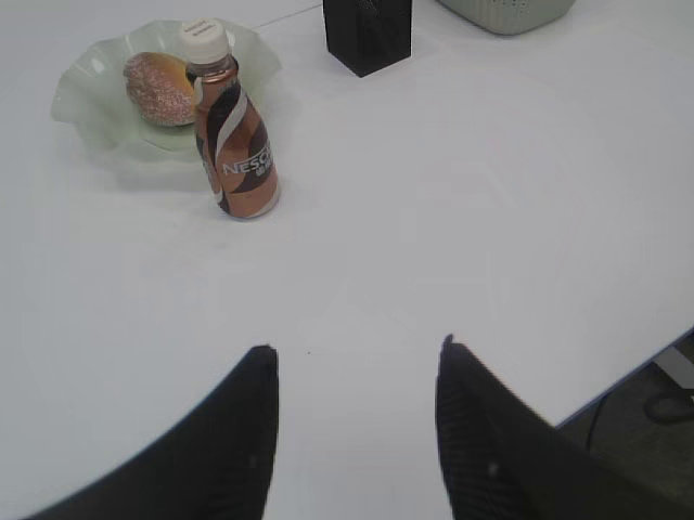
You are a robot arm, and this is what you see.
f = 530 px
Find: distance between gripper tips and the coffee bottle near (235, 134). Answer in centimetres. 31.9
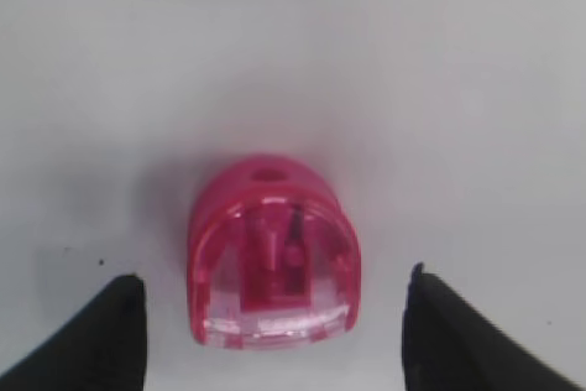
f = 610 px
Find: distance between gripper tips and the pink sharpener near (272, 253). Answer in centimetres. 1.3
